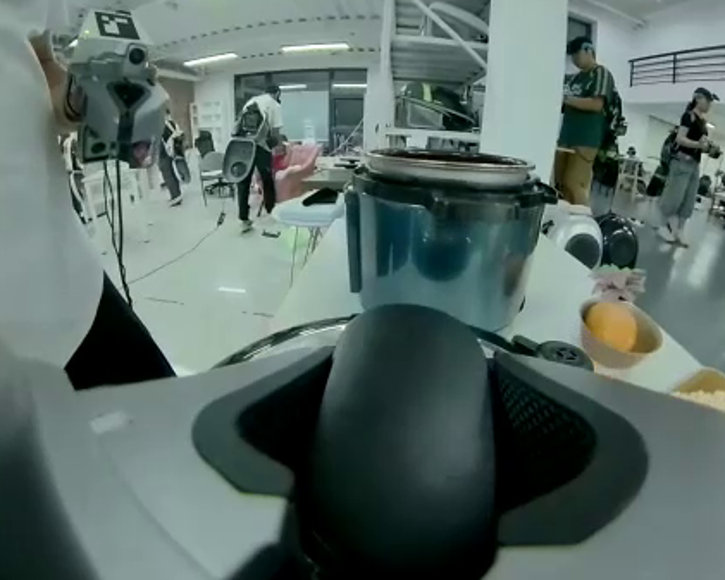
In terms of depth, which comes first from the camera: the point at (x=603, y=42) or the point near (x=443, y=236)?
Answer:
The point near (x=443, y=236)
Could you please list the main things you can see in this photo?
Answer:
Cooker, bowl, orange fruit, table, chairs, people, gripper
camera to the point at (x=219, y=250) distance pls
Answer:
2.50 metres
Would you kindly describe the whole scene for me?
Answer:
A camera on a gripper looks across a table in a large, bright indoor room with white walls. A cooker and a bowl holding an orange fruit are on the table. Several people are standing around the room, with chairs and other equipment in the background.
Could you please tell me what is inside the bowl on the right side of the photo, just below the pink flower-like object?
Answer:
A round orange fruit
